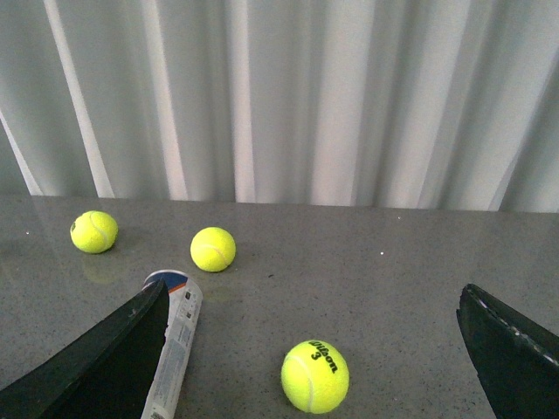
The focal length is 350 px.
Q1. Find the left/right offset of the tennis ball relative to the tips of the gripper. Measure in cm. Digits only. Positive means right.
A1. 2.4

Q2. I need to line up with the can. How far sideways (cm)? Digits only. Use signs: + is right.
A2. -11.7

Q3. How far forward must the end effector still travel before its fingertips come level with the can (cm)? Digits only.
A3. 16.6

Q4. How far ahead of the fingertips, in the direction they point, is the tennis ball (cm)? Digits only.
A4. 12.6

